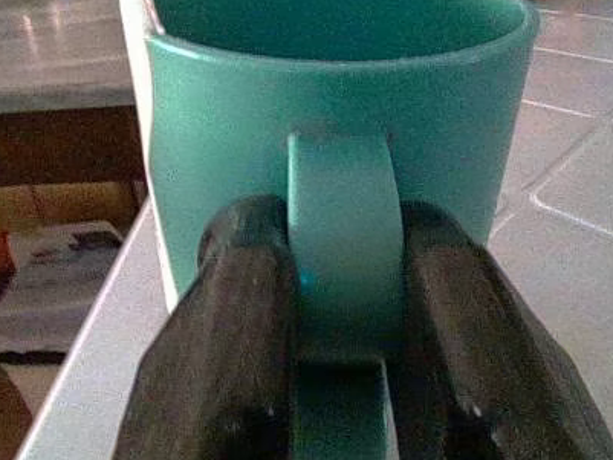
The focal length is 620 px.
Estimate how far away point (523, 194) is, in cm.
27.3
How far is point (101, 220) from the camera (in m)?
1.05
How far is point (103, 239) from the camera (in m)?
1.07
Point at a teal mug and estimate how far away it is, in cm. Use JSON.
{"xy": [346, 90], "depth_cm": 9.1}
